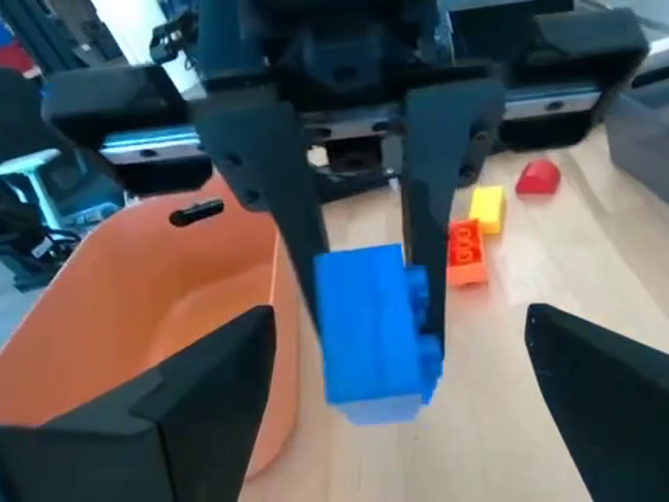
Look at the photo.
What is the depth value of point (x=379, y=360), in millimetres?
About 98 millimetres
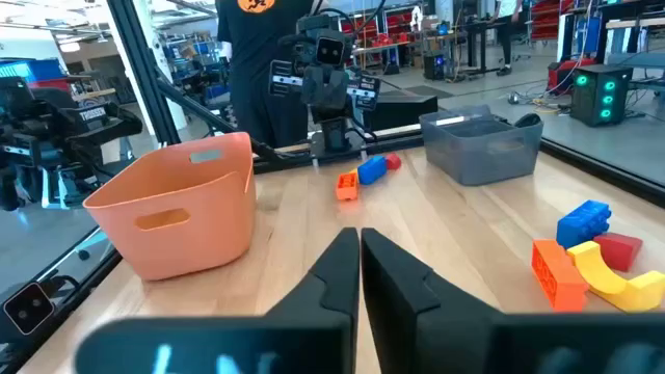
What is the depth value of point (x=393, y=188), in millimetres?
About 559 millimetres
